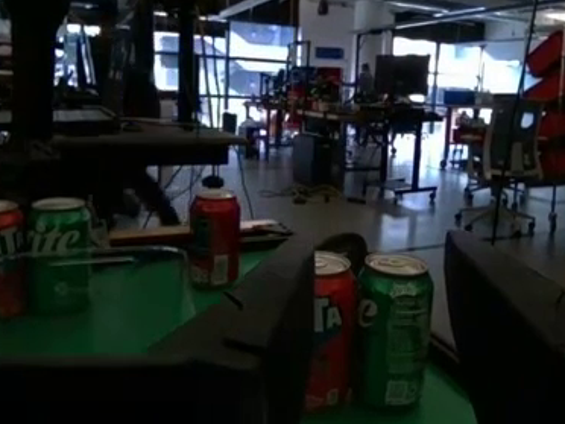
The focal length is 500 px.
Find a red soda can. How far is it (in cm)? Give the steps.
Position in the image: (214, 210)
Edges: (214, 190), (214, 286)
Span in pixels = 286 - 190 = 96 px
Actual span ≈ 12.5 cm
Depth = focal length · actual span / span in pixels = 500 · 12.5 / 96 = 65.1 cm
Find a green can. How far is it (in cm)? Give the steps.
Position in the image: (394, 280)
Edges: (390, 405), (397, 255)
Span in pixels = √((397 - 390)² + (405 - 255)²) = 150 px
Actual span ≈ 12.3 cm
Depth = focal length · actual span / span in pixels = 500 · 12.3 / 150 = 41.0 cm
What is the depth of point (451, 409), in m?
0.426
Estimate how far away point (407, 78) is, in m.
4.718
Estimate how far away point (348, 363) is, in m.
0.416
